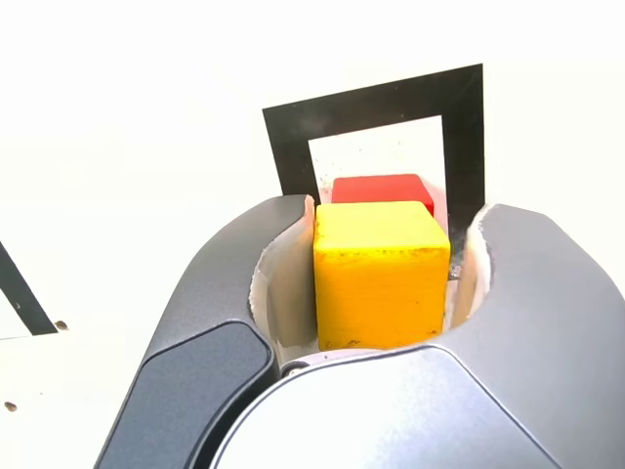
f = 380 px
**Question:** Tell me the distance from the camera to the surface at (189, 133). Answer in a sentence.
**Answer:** The estimated depth of the surface at (189, 133) from the camera is 18.4 cm.

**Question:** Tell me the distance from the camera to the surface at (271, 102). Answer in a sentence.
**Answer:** The estimated depth of the surface at (271, 102) from the camera is 17.4 cm.

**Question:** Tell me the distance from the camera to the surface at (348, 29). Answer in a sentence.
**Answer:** The estimated depth of the surface at (348, 29) from the camera is 15.9 cm.

